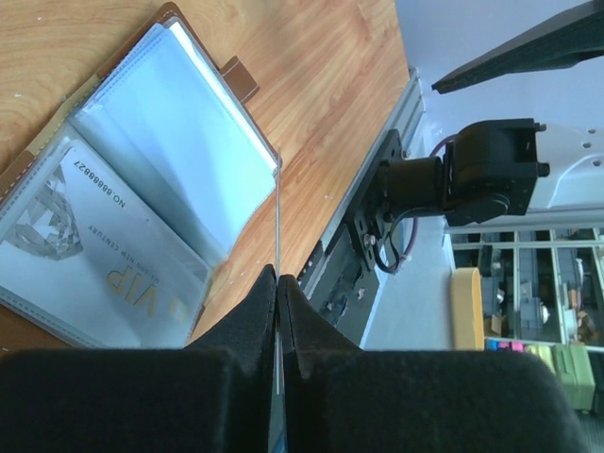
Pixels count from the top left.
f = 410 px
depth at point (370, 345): 409 mm
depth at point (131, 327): 151 mm
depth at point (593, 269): 4559 mm
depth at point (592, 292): 4330 mm
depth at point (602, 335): 3922 mm
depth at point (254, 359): 74 mm
